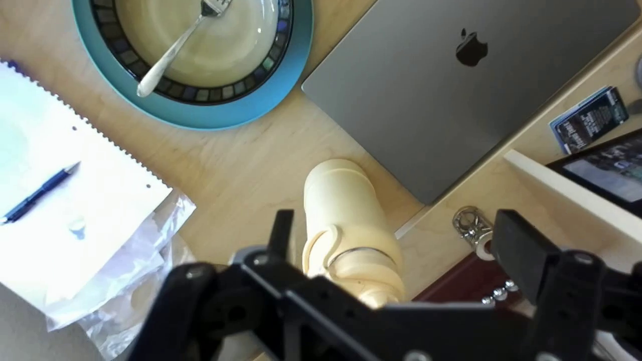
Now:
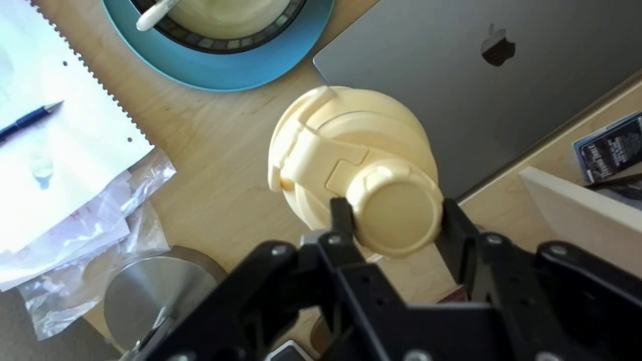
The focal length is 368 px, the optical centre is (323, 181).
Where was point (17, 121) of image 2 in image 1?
[43, 186]
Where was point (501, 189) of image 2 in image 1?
[488, 173]
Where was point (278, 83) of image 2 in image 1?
[272, 111]
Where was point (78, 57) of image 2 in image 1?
[85, 121]
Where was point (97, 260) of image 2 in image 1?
[140, 288]
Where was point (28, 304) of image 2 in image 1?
[88, 332]
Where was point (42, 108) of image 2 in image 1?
[62, 171]
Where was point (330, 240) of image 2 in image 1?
on the gripper
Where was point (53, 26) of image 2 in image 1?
[55, 96]
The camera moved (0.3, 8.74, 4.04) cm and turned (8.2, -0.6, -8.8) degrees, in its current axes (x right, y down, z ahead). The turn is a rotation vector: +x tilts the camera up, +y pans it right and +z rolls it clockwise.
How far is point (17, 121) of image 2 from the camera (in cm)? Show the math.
In image 1: (43, 186)
Lens distortion: small
Corrected for the turn = (43, 186) rotated by (-8.2, 0.6, 8.8) degrees = (46, 196)
Disparity in y = 196 - 121 = 75 px
Pixels from centre = 196 - 181 = 15 px
Depth = (focal length * move down - pixels from centre * move ahead) / disparity = (368 * 8.74 - 15 * 4.04) / 75 = (3216.32 - 60.6) / 75 = 3155.72 / 75 = 42.1 cm
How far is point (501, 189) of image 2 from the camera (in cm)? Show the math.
In image 1: (488, 173)
Lens distortion: small
Corrected for the turn = (488, 173) rotated by (-8.2, 0.6, 8.8) degrees = (490, 252)
Disparity in y = 252 - 189 = 63 px
Pixels from centre = 252 - 181 = 71 px
Depth = (focal length * move down - pixels from centre * move ahead) / disparity = (368 * 8.74 - 71 * 4.04) / 63 = (3216.32 - 286.84) / 63 = 2929.48 / 63 = 46.5 cm
